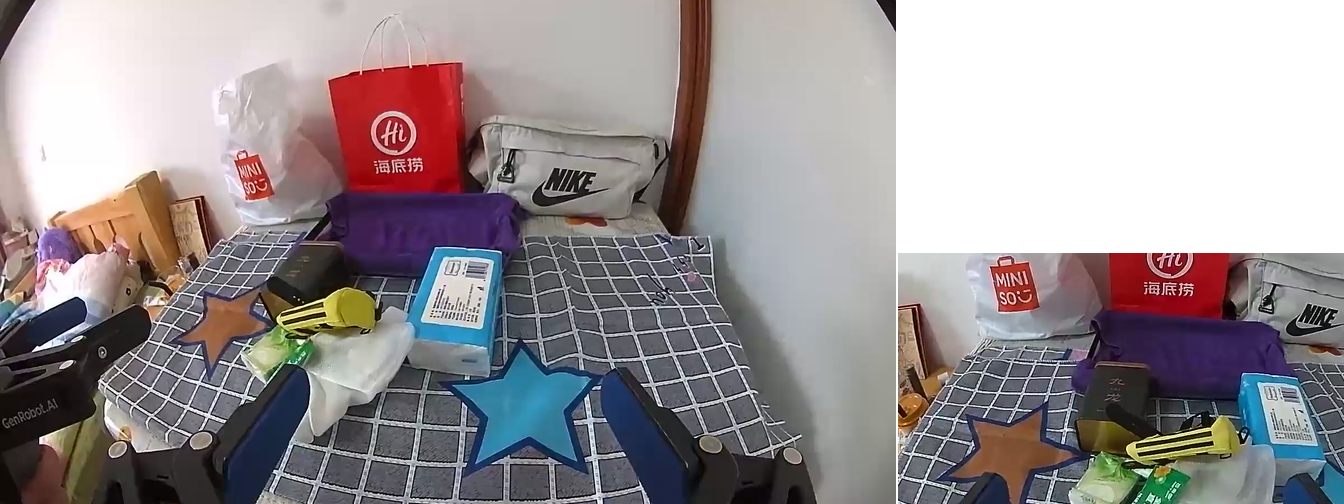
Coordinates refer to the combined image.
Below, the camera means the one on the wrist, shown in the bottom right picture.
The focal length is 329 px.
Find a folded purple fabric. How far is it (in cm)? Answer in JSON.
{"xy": [1185, 353], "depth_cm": 59.0}
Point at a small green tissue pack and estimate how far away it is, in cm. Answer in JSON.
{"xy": [1105, 487], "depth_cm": 33.5}
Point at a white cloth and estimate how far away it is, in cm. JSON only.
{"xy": [1222, 503], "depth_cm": 30.1}
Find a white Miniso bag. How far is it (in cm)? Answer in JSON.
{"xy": [1024, 262], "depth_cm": 49.3}
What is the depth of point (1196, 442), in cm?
30.5
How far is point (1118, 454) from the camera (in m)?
0.408
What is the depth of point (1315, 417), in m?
0.472
